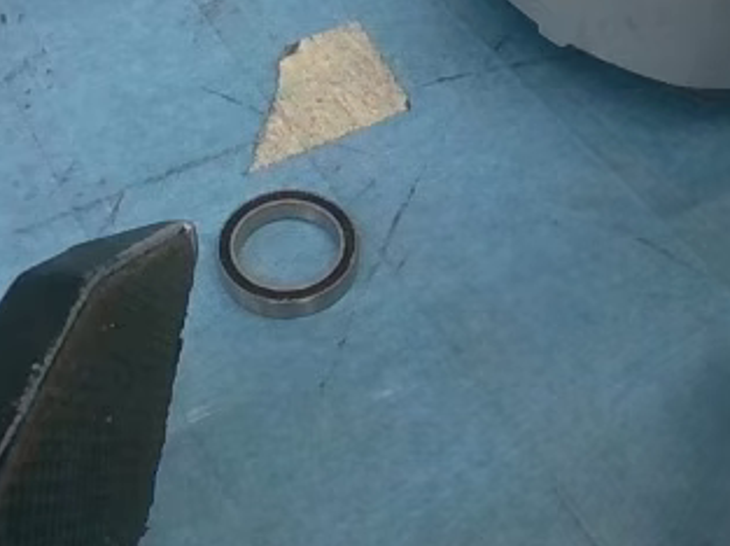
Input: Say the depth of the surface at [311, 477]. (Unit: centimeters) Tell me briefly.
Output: Close to 11.5 cm.
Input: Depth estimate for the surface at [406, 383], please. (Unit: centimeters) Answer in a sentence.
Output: Its depth is about 12.3 cm.
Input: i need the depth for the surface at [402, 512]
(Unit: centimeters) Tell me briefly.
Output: Roughly 11.2 cm.
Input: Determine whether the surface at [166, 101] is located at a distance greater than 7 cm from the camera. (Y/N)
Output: Y.
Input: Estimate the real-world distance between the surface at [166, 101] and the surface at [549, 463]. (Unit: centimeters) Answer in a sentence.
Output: I'd say 8.5 cm.
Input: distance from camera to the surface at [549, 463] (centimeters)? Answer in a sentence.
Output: That's 11.6 cm.
